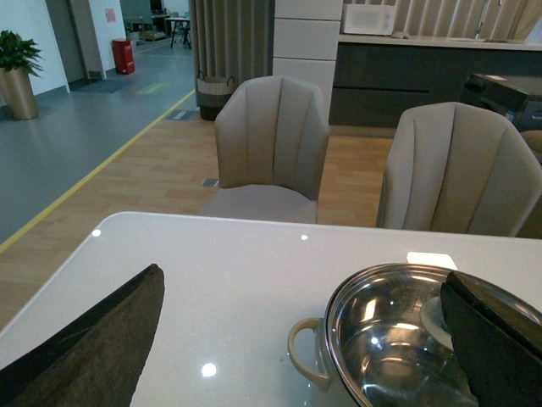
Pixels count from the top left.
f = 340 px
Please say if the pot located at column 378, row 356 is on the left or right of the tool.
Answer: Right
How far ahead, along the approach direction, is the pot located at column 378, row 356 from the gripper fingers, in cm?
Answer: 19.5cm
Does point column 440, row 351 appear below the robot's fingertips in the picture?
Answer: Yes
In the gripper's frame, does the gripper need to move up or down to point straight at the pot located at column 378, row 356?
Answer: Down
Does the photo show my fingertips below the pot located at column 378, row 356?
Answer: No
